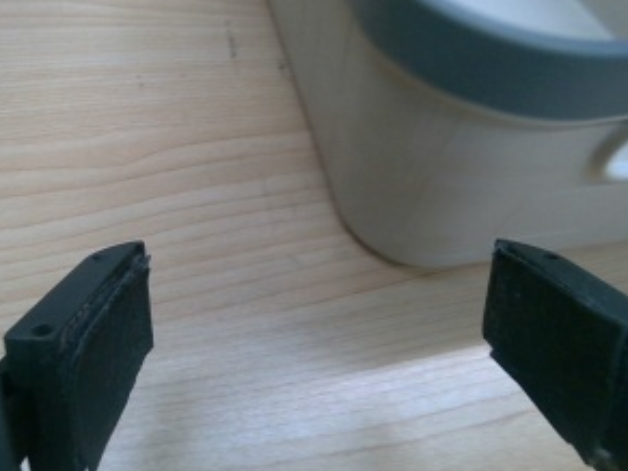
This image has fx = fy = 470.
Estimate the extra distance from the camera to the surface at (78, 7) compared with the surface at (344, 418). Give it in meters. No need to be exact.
0.09 meters
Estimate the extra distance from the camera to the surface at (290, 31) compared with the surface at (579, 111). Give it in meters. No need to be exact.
0.11 meters
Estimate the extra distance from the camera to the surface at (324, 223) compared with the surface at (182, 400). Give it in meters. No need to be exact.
0.04 meters
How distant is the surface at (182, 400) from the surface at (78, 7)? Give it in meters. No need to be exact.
0.20 meters
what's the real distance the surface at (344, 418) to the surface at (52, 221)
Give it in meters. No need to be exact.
0.12 meters
